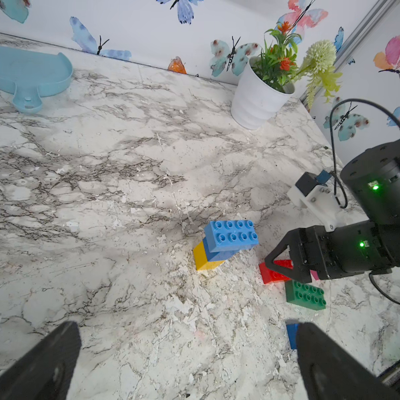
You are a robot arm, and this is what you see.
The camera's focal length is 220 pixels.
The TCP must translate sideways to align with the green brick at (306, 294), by 19.6cm right.
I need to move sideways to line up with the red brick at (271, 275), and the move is 13.8cm right.
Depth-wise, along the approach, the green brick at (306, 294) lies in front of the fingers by 20.0cm.
